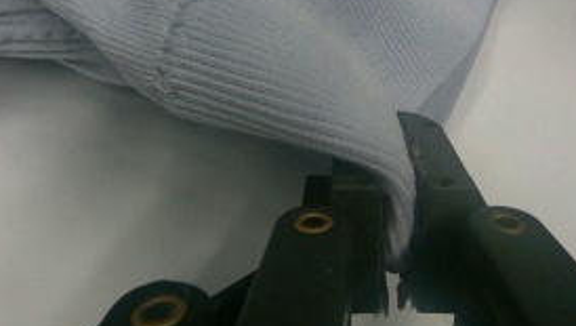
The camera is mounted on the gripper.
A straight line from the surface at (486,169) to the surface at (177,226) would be 8.7 centimeters long.
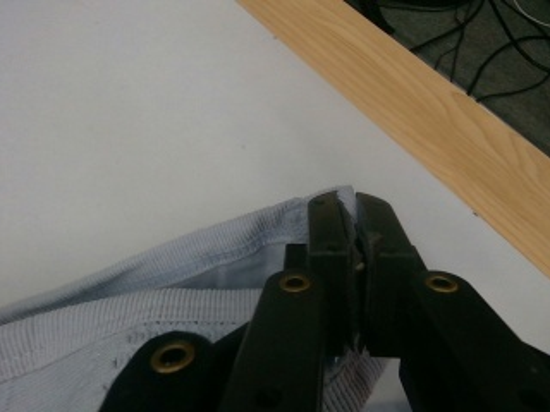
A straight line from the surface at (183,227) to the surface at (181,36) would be 16.4 centimeters long.
